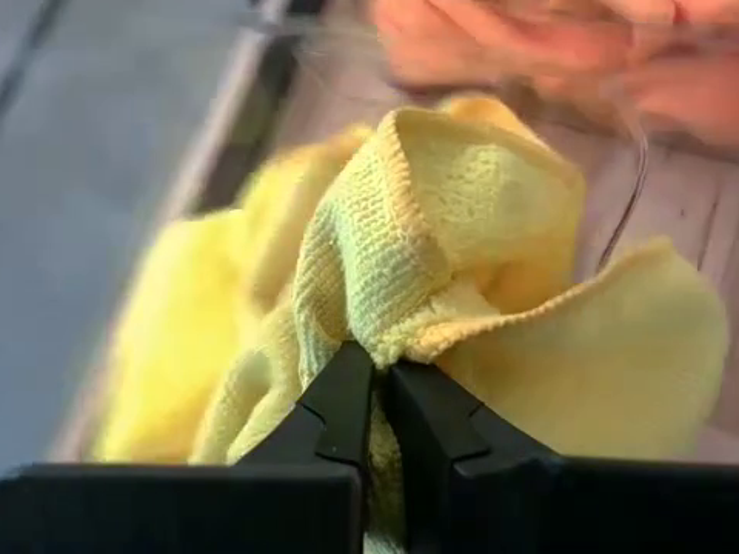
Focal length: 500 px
Q: Given pixel column 438, row 411 and pixel column 641, row 228, return the one farther from the camera.
A: pixel column 641, row 228 B: pixel column 438, row 411
A: A
Q: How far back from the lens is pixel column 728, row 305?
A: 22.8cm B: 11.1cm
A: A
Q: Does pixel column 481, row 428 appear closer to the camera than pixel column 442, row 273 in this picture?
A: No B: Yes
A: B
Q: distance from camera to pixel column 493, row 74?
A: 11.0cm B: 17.2cm C: 26.8cm
A: C
Q: What's the range from the camera to pixel column 588, row 210?
A: 65.4cm B: 15.1cm C: 40.1cm D: 24.6cm
A: D
